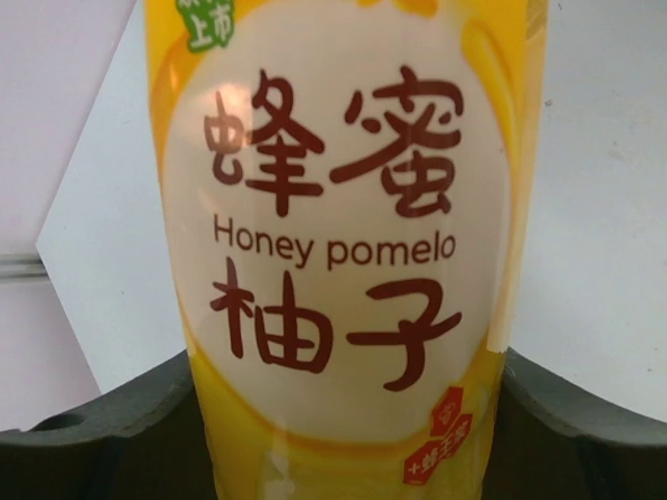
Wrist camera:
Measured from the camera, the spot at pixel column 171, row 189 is 73 millimetres away.
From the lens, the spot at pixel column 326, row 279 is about 67 millimetres away.
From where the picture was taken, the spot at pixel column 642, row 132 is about 271 millimetres away.
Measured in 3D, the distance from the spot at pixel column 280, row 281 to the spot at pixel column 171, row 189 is 21 millimetres.
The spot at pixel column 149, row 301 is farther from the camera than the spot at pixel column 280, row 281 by 506 millimetres.
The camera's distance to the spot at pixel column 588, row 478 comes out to 59 millimetres.
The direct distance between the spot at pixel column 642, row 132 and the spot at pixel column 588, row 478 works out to 270 millimetres.
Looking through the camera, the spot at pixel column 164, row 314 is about 556 millimetres away.
